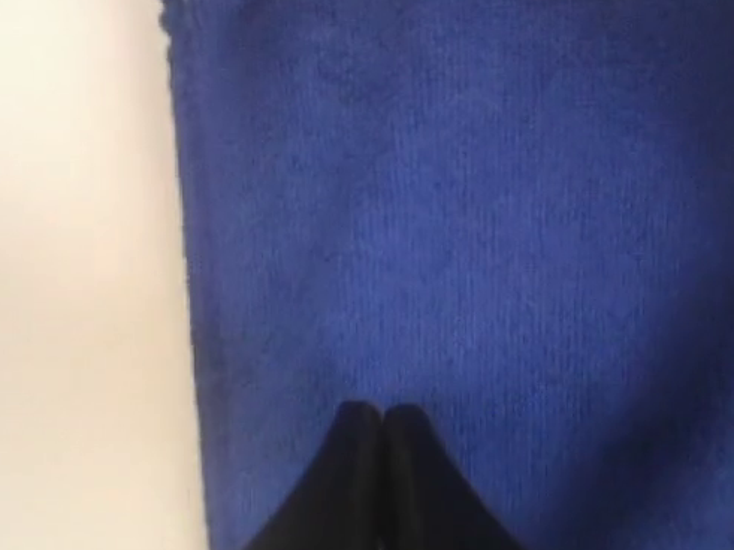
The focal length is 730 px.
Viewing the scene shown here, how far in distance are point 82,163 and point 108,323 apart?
3.2cm

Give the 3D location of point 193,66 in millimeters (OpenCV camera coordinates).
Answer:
(-32, -38, 136)

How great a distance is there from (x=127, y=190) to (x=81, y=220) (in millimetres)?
11

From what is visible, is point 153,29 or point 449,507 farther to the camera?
point 153,29

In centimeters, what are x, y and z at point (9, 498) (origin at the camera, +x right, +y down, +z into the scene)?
(-7.5, 4.7, 15.8)

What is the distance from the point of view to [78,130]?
144 mm

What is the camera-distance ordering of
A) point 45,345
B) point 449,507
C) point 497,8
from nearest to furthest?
point 449,507 → point 497,8 → point 45,345

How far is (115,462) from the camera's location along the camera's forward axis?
0.506ft

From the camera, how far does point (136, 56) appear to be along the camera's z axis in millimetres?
141

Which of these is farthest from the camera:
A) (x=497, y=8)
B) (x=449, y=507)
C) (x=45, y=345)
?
(x=45, y=345)

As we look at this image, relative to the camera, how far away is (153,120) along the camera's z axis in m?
0.14

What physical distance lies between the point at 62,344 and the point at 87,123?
4.5 centimetres

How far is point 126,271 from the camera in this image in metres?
0.15

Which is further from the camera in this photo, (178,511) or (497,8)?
(178,511)

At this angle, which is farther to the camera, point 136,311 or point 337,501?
point 136,311

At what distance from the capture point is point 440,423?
5.32 inches

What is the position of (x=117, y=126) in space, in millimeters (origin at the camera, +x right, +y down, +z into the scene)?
(-48, -29, 143)

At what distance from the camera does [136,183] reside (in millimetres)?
145

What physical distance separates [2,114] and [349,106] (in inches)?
2.70

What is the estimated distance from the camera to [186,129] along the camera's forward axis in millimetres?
137

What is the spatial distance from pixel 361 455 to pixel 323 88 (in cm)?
6.7

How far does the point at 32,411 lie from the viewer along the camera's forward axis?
15.4 centimetres
